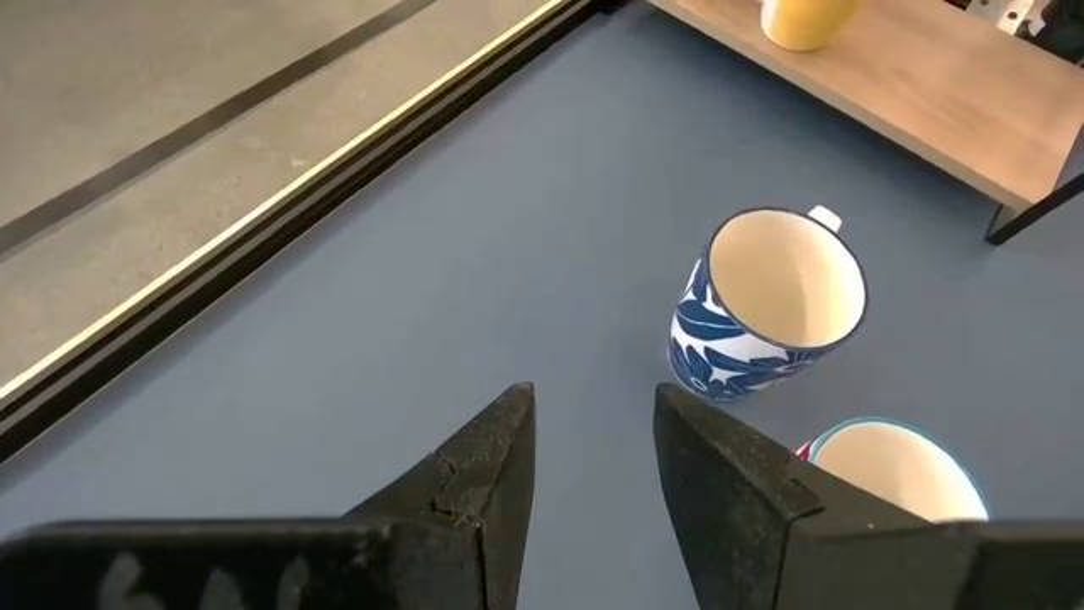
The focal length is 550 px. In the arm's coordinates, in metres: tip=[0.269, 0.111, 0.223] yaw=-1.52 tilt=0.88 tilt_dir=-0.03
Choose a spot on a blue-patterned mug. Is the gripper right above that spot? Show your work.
Blue-patterned mug: at (773, 299)
Spot straight below the gripper: (528, 546)
Error right in the image ≈ 0.132 m
Error up in the image ≈ 0.123 m
Image right, in the arm's axes = (cos(yaw), sin(yaw)) = (cos(-1.52), sin(-1.52)) = (0.051, -0.999)
Image up, in the arm's axes = (-sin(yaw), cos(yaw)) = (0.999, 0.051)
Move = error right × image right + error up × image up = 0.132 × (0.051, -0.999) + 0.123 × (0.999, 0.051) = (0.130, -0.126) m
Goal = tip + move = (0.269, 0.111) + (0.130, -0.126) = (0.399, -0.015) m
Length of the move = √(0.130² + (-0.126)²) = 0.181 m
Lined up (within 0.02 m)? 0.181 ≥ 0.02, so no
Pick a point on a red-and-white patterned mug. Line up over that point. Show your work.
Red-and-white patterned mug: at (874, 451)
Spot straight below the gripper: (528, 546)
Error right in the image ≈ 0.158 m
Error up in the image ≈ 0.033 m
Image right, in the arm's axes = (cos(yaw), sin(yaw)) = (cos(-1.52), sin(-1.52)) = (0.051, -0.999)
Image up, in the arm's axes = (-sin(yaw), cos(yaw)) = (0.999, 0.051)
Move = error right × image right + error up × image up = 0.158 × (0.051, -0.999) + 0.033 × (0.999, 0.051) = (0.041, -0.156) m
Goal = tip + move = (0.269, 0.111) + (0.041, -0.156) = (0.310, -0.045) m
Length of the move = √(0.041² + (-0.156)²) = 0.161 m
Already lined up (within 0.02 m)? 0.161 ≥ 0.02, so no
